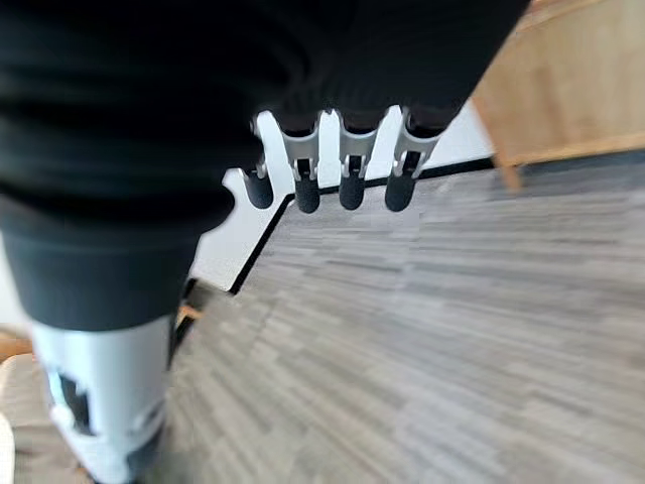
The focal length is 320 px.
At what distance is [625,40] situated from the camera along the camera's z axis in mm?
539

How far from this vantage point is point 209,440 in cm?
107.9

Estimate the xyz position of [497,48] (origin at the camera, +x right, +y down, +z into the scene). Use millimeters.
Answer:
(40, -44, 68)

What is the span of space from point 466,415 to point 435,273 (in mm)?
356

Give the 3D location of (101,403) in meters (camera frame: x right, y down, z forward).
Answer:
(-0.049, 0.035, 0.076)

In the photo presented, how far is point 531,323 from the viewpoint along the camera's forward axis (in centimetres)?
65.3

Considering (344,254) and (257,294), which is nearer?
(344,254)

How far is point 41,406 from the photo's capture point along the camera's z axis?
40.82 inches

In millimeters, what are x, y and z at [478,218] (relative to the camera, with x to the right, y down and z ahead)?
(466, -107, 871)

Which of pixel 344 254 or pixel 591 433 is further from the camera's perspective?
pixel 344 254

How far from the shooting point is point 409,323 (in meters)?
0.825

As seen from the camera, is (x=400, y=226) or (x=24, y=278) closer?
(x=24, y=278)

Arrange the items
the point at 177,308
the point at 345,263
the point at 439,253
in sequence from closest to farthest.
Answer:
the point at 177,308, the point at 439,253, the point at 345,263

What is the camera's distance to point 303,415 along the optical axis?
880mm

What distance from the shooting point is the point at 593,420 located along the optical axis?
51.2 centimetres

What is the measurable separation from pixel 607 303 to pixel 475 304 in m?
0.228

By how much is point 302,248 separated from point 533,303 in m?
0.845

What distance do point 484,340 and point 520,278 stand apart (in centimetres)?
16.6

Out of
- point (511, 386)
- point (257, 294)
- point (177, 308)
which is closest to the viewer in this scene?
point (177, 308)

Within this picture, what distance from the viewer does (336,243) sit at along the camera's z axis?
1212mm

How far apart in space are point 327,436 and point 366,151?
816mm

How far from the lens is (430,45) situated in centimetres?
6.4

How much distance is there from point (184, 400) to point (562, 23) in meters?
1.572
